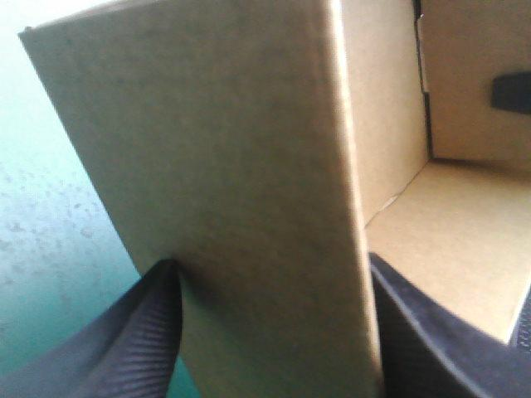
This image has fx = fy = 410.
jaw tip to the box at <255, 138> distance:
6.1 cm
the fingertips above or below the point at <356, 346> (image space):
above
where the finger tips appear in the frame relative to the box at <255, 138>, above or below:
below
